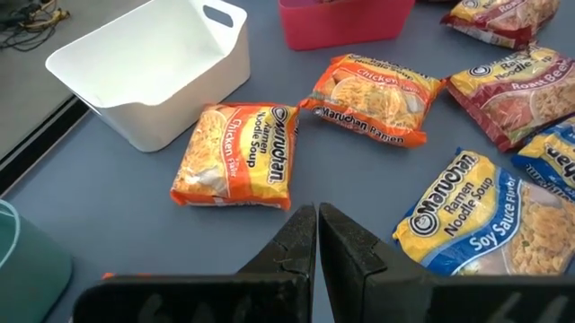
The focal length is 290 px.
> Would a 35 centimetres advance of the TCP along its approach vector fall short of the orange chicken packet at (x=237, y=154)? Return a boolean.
false
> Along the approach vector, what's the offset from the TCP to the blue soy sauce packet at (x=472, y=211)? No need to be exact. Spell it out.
eleven centimetres
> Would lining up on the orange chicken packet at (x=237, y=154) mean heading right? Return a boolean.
false
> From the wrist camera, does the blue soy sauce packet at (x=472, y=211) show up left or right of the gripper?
right
